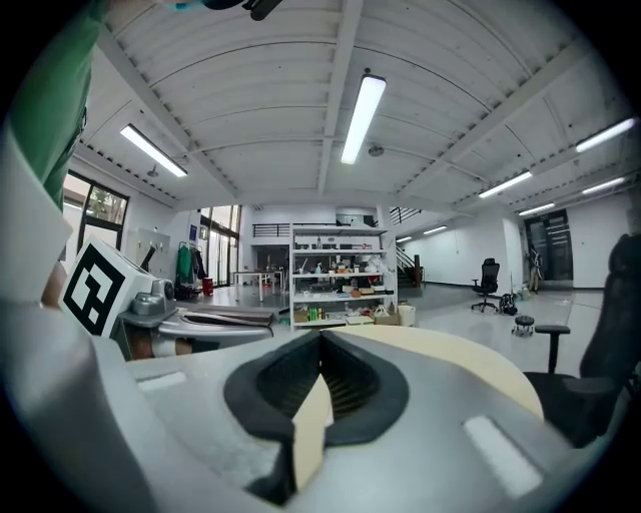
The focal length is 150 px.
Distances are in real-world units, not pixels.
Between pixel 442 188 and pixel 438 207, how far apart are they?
71.4 cm

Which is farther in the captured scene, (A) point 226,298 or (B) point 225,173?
(A) point 226,298

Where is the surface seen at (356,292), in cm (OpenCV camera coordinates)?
(58.4, 63.9, 255.5)

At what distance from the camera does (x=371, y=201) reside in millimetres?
3191

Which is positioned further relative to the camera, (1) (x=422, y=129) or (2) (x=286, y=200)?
(2) (x=286, y=200)

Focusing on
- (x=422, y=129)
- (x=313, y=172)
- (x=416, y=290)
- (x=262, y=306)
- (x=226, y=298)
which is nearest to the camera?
(x=422, y=129)

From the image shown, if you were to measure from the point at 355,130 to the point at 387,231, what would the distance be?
7.114 ft

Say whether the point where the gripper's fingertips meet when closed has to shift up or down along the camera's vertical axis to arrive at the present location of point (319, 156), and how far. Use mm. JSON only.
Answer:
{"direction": "up", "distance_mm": 1616}

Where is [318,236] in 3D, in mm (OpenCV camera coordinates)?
(-72, -368, 2953)

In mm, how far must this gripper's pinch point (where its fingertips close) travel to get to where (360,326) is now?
900

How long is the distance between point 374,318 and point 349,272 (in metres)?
0.888

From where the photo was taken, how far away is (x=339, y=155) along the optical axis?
6.925 feet

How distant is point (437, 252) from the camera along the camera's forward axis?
15.625 ft

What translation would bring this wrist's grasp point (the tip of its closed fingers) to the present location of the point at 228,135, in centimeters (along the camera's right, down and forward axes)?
(-124.0, -164.9, 138.5)

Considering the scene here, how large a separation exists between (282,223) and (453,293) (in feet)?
19.725

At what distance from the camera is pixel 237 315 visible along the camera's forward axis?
2786mm

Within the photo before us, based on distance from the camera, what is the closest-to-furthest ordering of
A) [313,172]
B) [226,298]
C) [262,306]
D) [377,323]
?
1. [377,323]
2. [313,172]
3. [262,306]
4. [226,298]

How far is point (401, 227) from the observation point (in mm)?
5346

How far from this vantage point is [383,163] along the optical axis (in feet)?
7.393

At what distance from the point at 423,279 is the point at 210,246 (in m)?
8.134

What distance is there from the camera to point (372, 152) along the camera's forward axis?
156.2cm

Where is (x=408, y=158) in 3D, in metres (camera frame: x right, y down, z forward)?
(1.413, -1.602, 2.040)

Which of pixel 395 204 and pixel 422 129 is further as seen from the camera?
pixel 395 204

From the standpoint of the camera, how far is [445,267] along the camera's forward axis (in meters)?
4.482

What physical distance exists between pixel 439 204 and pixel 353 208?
2769mm

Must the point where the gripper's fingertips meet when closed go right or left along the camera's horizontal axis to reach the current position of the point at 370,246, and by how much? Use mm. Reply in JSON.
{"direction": "right", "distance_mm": 921}

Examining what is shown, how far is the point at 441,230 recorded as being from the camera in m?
4.550
